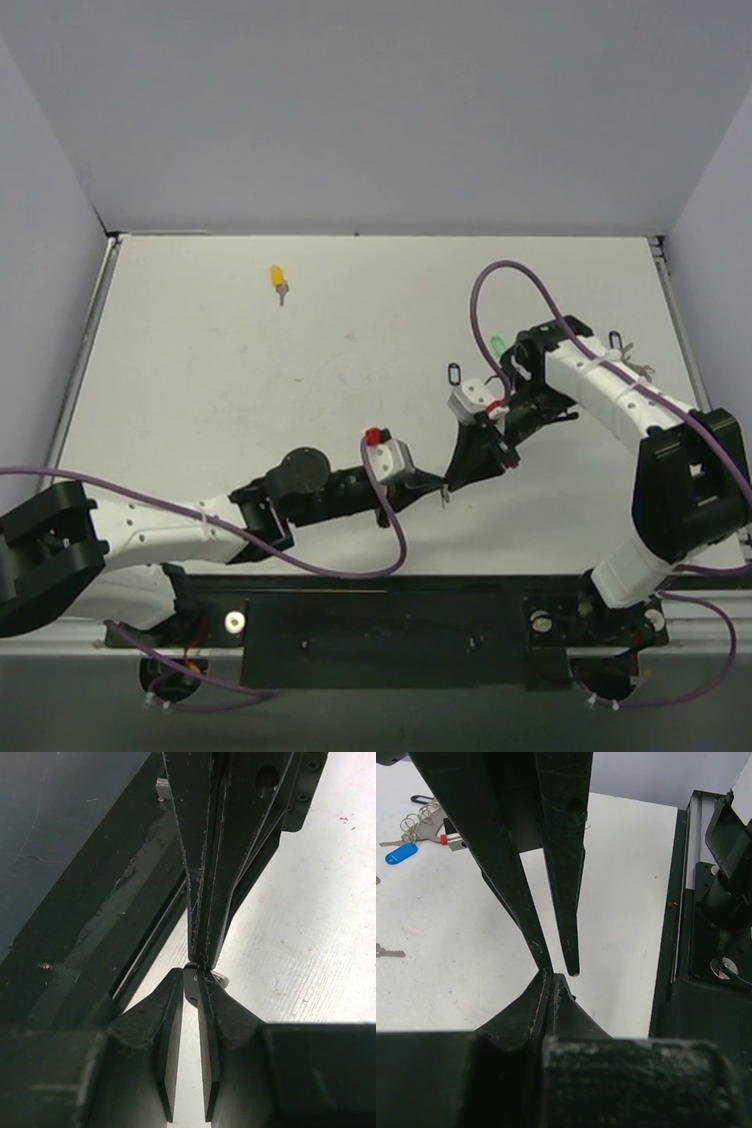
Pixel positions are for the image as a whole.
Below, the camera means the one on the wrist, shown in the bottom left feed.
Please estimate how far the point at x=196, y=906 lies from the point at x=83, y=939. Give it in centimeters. 24.4 centimeters
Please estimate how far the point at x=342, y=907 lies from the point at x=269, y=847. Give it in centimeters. 19.6 centimeters
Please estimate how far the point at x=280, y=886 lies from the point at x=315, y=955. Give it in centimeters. 8.2 centimeters
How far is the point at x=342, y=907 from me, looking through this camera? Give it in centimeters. 31.1 centimeters
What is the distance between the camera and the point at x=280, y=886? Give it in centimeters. 32.9 centimeters
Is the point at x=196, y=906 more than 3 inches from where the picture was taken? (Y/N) Y
